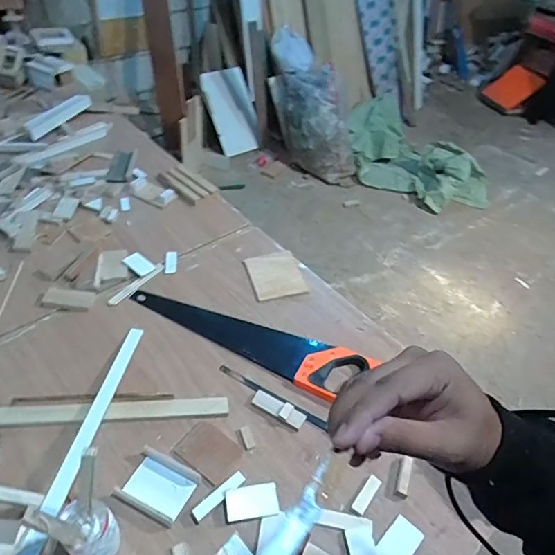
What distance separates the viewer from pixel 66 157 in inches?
51.71

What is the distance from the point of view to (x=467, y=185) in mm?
2655

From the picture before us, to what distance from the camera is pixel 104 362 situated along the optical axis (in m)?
0.85

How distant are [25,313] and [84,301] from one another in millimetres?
110

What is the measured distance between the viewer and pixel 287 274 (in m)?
1.04

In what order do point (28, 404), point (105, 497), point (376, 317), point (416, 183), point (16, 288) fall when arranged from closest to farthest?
point (105, 497) < point (28, 404) < point (16, 288) < point (376, 317) < point (416, 183)

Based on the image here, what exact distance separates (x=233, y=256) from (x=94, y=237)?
33.4 centimetres

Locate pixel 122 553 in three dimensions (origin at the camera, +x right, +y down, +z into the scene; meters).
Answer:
(-0.214, 0.379, 0.630)

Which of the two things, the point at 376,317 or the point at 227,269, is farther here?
the point at 376,317

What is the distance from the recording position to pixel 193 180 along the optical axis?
49.90 inches

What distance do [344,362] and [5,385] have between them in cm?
60.5

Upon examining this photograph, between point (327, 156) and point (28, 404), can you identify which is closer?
point (28, 404)

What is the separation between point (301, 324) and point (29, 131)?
1.08 metres

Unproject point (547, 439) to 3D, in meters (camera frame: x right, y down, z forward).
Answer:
(0.192, 0.115, 0.327)

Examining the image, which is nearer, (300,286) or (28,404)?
(28,404)

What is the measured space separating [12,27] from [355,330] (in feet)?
7.31

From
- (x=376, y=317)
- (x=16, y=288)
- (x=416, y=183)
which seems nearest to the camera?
(x=16, y=288)

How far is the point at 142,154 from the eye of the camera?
1.43 metres

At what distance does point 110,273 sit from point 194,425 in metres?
0.42

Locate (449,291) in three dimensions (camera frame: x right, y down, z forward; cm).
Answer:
(79.3, 6.5, 211.4)

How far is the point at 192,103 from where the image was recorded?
2.61m

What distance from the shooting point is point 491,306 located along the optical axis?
2.07 m

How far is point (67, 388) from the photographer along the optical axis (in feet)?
2.64
